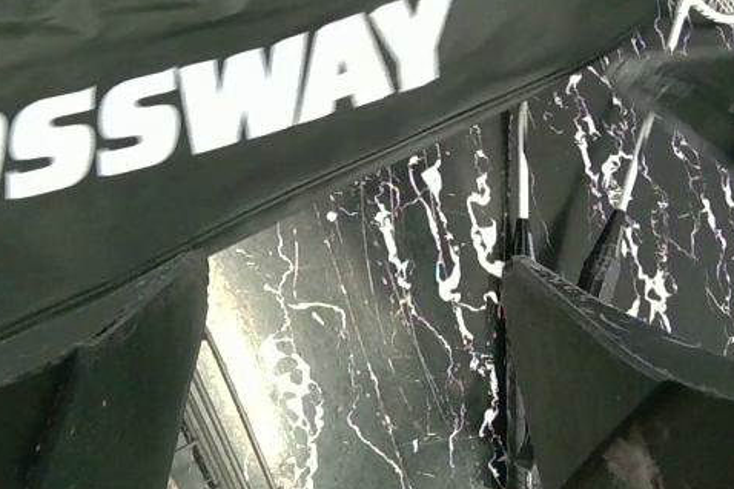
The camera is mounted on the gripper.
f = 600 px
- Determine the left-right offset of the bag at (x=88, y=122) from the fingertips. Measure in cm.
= 13.9 left
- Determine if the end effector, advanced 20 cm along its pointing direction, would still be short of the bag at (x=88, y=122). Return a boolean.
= False
